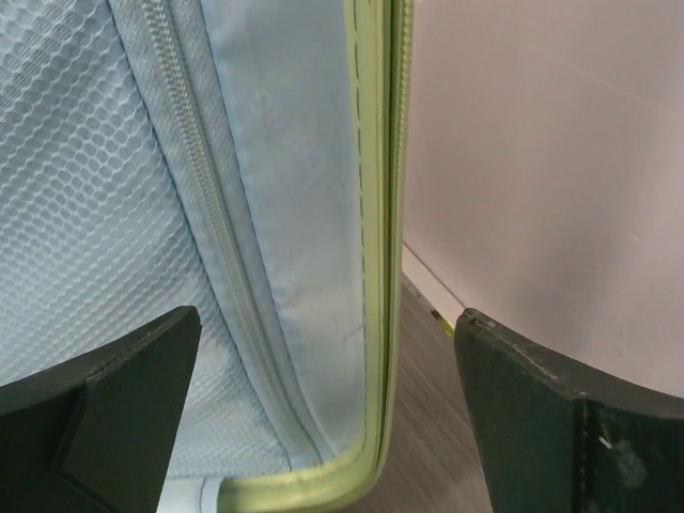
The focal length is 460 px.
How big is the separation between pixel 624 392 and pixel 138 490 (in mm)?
102

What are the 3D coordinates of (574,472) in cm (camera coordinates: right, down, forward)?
(3.9, 3.6, 7.7)

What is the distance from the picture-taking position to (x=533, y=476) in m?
0.092

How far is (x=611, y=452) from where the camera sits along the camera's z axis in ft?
0.219

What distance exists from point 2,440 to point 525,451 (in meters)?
0.093

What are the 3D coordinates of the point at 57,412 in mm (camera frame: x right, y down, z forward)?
(-46, 25, 73)

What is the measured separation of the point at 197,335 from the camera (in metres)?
0.148

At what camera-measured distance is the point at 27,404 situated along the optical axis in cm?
6.9

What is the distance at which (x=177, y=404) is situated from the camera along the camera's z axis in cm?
13.0

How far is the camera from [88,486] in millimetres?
82

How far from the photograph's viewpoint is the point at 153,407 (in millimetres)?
112

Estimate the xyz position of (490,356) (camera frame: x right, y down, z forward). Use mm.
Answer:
(37, 25, 117)

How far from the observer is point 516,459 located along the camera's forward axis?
0.101 meters

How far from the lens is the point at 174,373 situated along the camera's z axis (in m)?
0.127

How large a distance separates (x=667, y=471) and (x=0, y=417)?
8.6 cm

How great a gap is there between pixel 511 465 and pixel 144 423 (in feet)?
0.278

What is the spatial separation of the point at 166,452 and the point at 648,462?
0.109 meters
